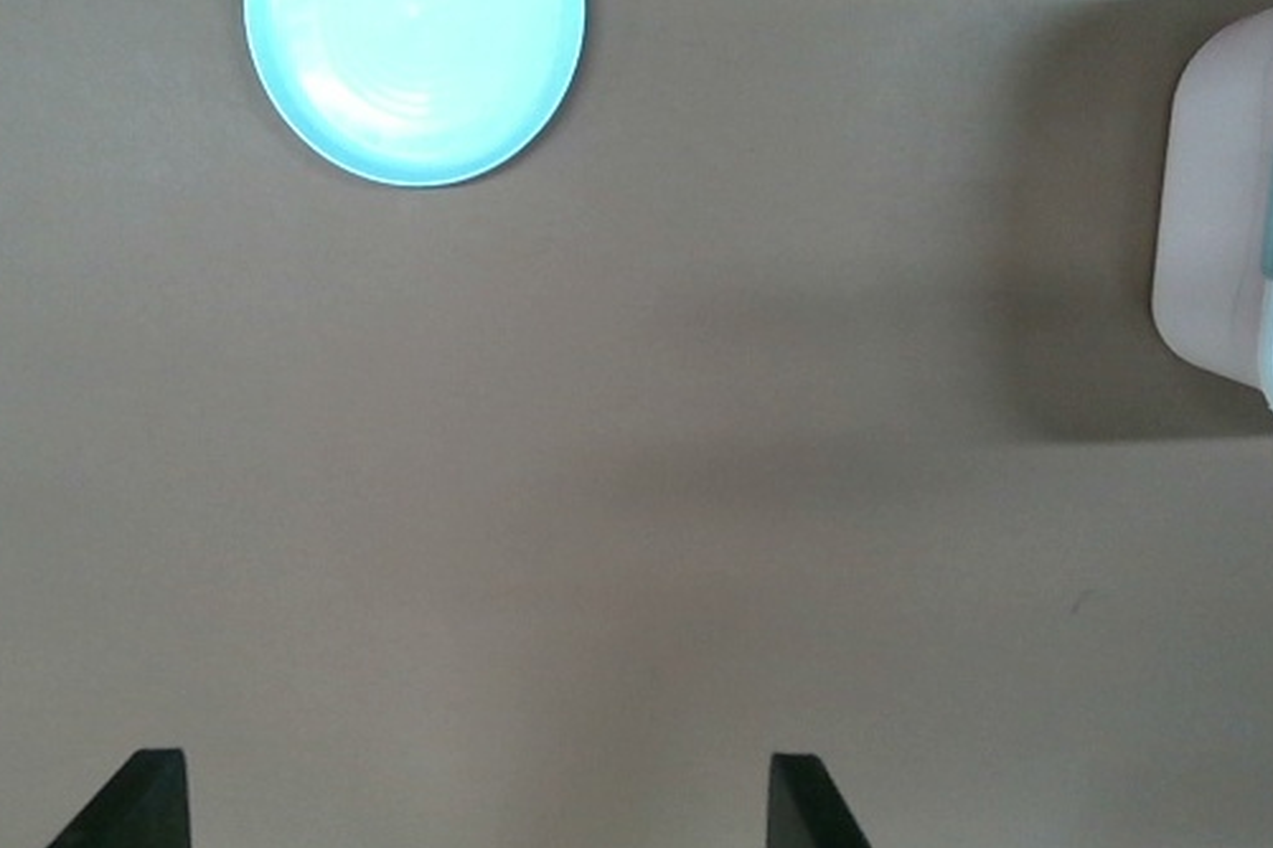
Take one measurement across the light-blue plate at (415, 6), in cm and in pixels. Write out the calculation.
Physical span ≈ 18.6 cm
Edges: (245, 3), (583, 3)
Span in pixels = 583 - 245 = 338 px
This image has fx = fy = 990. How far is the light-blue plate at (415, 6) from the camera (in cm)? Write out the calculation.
Depth = focal length * physical span / span in pixels = 990 * 18.6 / 338 = 54.5 cm
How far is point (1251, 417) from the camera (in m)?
0.606
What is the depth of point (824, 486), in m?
0.618
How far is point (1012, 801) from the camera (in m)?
0.673
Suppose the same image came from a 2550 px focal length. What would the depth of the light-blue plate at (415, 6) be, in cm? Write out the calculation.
Depth = focal length * physical span / span in pixels = 2550 * 18.6 / 338 = 140.3 cm
